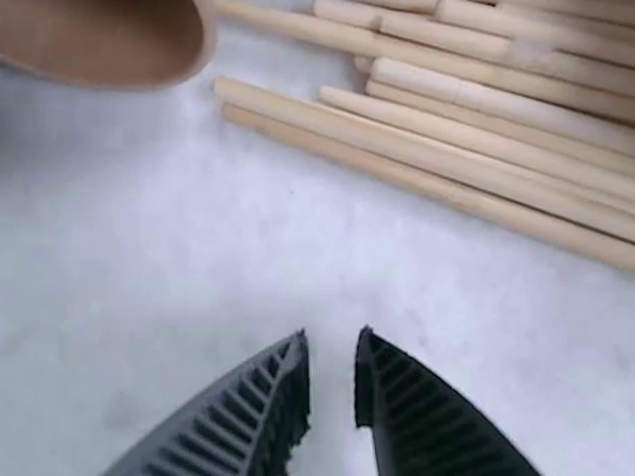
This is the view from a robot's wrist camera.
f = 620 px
Distance (the point at 611,293, the chopsticks at 548,86) - 49 millimeters
the point at 238,137 range from camera - 155 millimeters
the point at 595,153 → the point at 591,457 length - 67 millimeters
Euclidean the point at 212,359–the point at 367,457 - 42 millimeters
the point at 212,359 camera depth - 146 millimeters
Distance (the point at 114,118, the point at 238,137) - 33 millimeters
